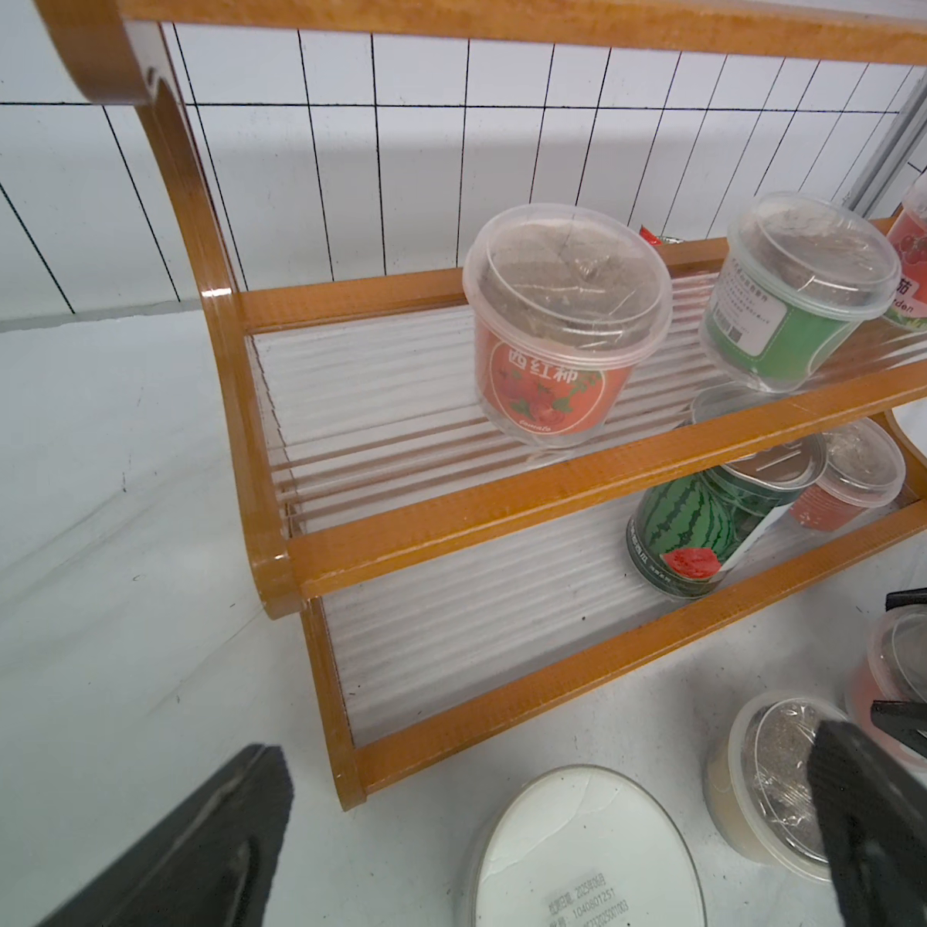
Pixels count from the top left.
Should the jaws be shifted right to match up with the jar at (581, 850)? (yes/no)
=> yes
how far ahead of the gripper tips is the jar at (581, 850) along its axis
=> 1.8 in
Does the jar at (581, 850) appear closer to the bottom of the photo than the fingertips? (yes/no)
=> yes
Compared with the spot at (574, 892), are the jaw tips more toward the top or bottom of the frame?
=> top
